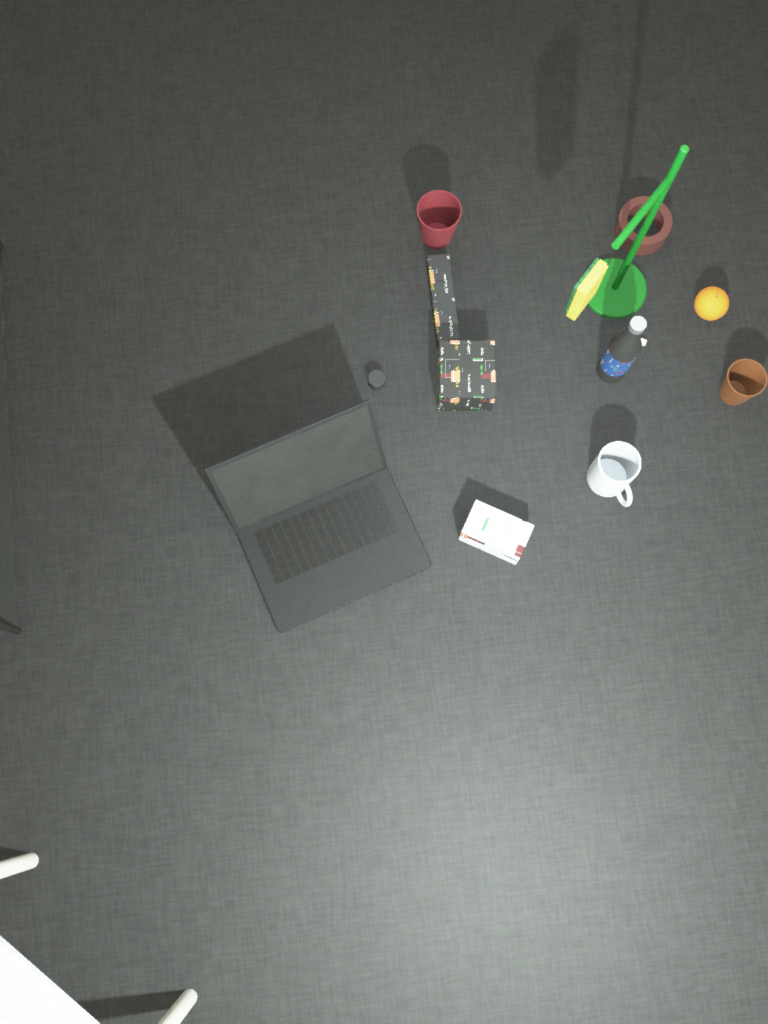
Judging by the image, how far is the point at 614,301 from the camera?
82.83 inches

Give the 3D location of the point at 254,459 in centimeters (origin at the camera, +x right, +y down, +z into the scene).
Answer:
(-23.8, -9.7, 185.7)

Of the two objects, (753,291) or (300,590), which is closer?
(300,590)

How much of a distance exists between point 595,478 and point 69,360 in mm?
1096

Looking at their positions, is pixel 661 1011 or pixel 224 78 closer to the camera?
pixel 661 1011

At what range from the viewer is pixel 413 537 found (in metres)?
1.987

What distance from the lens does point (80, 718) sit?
191.4 centimetres

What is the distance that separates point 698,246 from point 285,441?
100.0 cm

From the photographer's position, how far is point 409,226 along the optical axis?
7.078 ft

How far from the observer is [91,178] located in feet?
7.154

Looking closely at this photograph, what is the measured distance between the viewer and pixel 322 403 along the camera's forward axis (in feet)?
6.770

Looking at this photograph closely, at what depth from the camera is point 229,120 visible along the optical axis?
2.215 metres

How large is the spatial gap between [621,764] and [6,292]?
1567mm

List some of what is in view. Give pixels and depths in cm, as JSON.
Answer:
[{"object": "mug", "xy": [617, 468], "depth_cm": 203.0}]

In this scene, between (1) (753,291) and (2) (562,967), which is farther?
(1) (753,291)

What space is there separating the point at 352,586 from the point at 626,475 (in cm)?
59.3

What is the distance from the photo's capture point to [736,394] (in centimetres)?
199.1

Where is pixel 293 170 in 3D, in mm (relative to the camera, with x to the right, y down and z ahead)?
(-196, -740, 2187)
